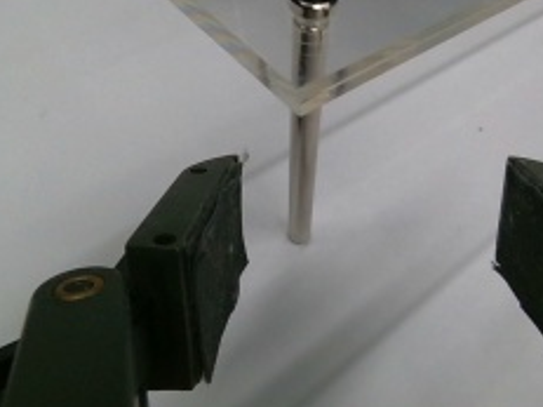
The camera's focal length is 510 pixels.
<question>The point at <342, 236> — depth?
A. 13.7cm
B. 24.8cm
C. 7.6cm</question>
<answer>A</answer>
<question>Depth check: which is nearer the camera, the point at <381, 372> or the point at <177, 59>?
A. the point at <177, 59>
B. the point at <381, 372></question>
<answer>B</answer>
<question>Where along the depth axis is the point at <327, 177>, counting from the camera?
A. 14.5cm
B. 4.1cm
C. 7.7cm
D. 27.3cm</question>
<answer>A</answer>
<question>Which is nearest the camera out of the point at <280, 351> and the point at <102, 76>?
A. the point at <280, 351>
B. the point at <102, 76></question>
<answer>A</answer>
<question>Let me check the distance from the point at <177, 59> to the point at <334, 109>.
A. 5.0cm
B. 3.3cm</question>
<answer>A</answer>
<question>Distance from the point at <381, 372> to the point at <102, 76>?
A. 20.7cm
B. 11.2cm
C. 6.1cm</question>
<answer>B</answer>
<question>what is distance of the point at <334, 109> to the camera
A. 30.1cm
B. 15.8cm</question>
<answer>B</answer>
